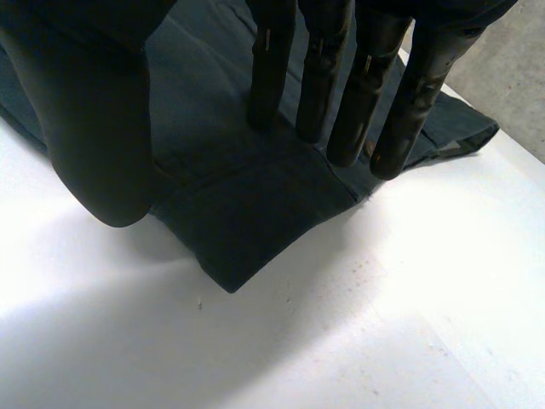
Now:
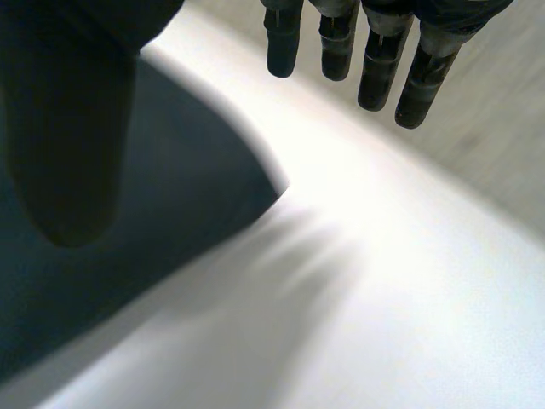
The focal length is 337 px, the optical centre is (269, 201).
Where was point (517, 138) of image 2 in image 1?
out of view
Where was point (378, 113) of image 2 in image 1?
[472, 77]
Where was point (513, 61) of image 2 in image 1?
out of view
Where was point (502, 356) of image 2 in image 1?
out of view
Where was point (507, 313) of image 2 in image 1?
out of view
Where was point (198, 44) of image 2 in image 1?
out of view
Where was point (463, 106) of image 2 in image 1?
out of view
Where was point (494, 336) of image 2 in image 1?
out of view
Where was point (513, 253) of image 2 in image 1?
out of view
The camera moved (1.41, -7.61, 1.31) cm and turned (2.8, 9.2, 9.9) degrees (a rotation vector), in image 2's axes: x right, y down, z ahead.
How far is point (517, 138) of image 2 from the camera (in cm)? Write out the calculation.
In image 1: out of view, so can't triangulate
Depth ≈ 53.0 cm
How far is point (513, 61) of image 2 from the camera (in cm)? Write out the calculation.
In image 1: out of view, so can't triangulate
Depth ≈ 51.0 cm
